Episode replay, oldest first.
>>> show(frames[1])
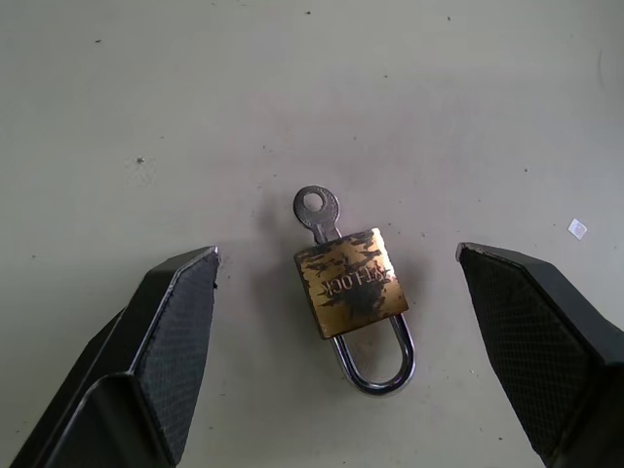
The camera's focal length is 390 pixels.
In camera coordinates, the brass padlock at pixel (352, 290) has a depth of 3.8 in.
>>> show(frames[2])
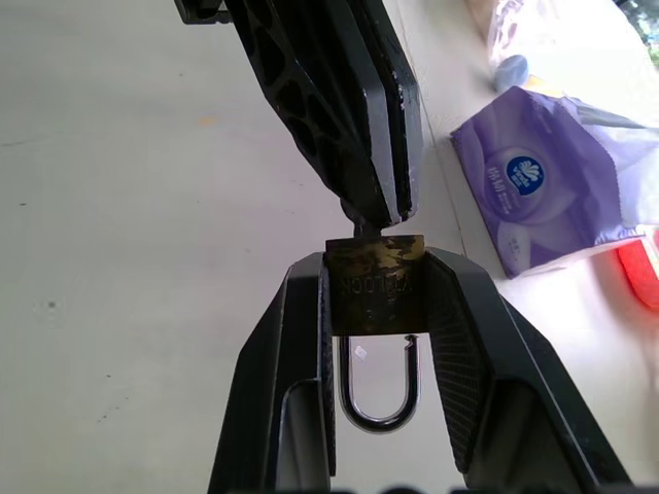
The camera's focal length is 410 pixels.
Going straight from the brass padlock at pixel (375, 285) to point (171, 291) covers 4.0 in.
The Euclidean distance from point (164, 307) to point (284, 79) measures 4.2 in.
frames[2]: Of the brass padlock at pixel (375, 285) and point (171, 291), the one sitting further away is point (171, 291).
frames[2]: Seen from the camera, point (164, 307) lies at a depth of 6.3 in.
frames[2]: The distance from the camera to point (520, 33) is 14.1 in.
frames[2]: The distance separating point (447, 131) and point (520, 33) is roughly 5.0 in.
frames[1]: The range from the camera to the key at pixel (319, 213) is 4.2 in.
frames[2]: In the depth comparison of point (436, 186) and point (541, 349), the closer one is point (541, 349).
